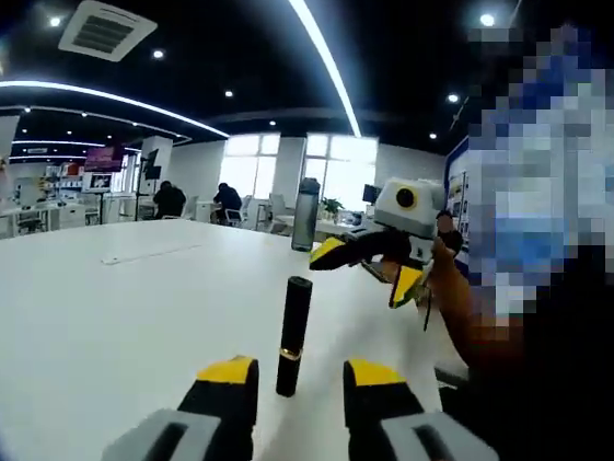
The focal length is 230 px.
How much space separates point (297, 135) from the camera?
490.8 centimetres

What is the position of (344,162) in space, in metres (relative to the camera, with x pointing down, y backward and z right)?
(-1.409, -4.602, 0.769)

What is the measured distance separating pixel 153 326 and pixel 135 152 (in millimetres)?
6987

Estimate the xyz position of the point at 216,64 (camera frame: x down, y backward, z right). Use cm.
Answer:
(-239.5, -245.4, -123.8)

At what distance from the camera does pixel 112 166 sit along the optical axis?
2.046 meters

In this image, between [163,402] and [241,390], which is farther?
[163,402]

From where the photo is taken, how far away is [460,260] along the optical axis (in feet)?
8.196

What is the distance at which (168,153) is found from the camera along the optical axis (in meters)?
5.235

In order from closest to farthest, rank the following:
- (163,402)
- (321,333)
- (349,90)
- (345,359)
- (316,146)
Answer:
(163,402) → (345,359) → (321,333) → (349,90) → (316,146)

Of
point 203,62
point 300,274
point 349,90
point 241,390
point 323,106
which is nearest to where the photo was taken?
point 241,390

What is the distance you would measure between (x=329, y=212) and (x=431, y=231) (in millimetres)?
2818

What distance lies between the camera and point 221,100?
3.575 metres

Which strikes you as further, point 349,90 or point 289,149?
point 289,149

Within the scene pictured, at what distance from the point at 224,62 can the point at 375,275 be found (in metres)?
3.374

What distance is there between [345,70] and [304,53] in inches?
23.08

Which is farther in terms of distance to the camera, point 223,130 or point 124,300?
point 223,130

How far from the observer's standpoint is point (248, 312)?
0.285 meters

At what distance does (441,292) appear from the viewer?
28.9 cm

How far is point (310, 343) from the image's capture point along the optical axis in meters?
0.234

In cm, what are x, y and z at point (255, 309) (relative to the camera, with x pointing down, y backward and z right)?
(10.7, -29.8, -7.0)

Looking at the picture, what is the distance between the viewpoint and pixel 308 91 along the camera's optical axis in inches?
126.14

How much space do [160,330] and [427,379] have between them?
0.289m

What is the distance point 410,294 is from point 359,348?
9.4cm
